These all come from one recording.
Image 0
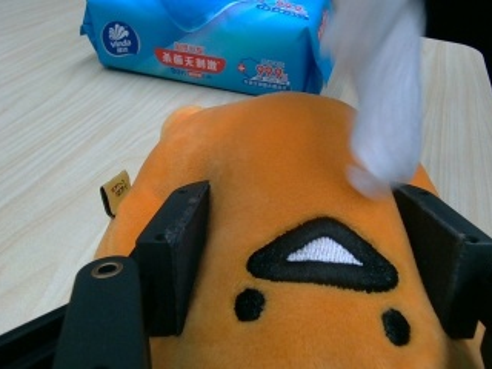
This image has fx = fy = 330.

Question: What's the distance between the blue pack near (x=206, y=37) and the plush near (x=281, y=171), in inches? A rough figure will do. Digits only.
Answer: 8

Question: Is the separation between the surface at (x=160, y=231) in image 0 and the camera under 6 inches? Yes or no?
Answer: yes

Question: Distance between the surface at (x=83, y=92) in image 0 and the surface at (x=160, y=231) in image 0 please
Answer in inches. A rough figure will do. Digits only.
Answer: 10

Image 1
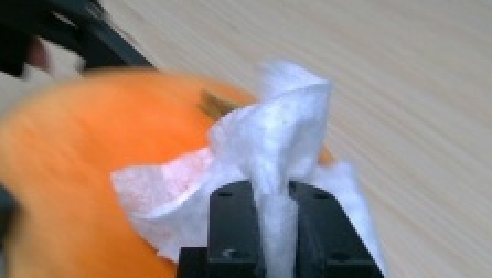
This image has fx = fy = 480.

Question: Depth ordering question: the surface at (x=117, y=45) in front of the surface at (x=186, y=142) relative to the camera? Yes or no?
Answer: no

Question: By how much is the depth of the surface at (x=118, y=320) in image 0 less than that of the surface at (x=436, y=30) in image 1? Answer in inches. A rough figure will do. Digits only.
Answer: 15

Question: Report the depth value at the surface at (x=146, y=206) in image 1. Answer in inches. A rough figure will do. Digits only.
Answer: 4

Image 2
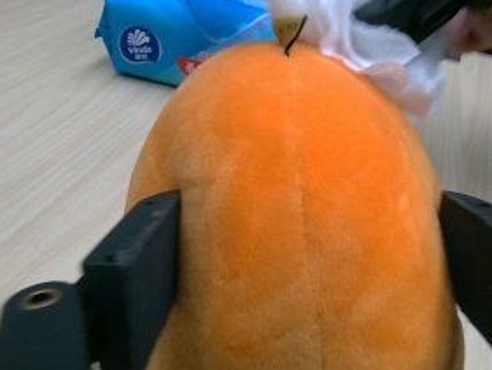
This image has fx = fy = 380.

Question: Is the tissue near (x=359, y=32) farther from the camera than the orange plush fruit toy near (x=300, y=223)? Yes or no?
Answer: yes

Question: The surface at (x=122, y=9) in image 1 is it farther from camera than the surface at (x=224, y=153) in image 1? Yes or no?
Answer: yes

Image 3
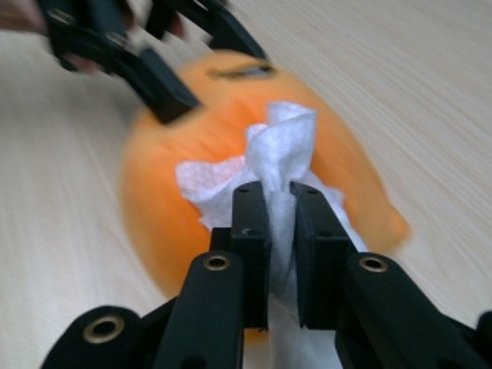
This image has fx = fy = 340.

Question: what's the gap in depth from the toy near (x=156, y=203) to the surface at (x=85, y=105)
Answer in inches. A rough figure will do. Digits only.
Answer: 6

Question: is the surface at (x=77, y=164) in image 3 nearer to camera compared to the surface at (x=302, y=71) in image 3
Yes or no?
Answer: yes

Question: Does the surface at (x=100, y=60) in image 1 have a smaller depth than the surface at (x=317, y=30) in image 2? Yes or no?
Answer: no

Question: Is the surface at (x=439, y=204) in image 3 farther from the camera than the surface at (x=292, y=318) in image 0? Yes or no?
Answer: yes

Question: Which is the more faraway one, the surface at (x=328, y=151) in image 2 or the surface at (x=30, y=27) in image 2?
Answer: surface at (x=30, y=27) in image 2

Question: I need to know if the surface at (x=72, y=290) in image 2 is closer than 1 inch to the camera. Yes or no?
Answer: no

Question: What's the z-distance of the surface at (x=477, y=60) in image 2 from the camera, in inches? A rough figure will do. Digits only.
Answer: 15

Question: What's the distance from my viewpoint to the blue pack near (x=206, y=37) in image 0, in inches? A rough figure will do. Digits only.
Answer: 10

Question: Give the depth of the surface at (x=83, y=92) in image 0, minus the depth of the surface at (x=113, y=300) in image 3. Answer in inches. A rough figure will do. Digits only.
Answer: 4

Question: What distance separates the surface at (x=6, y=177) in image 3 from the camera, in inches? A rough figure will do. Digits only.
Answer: 9

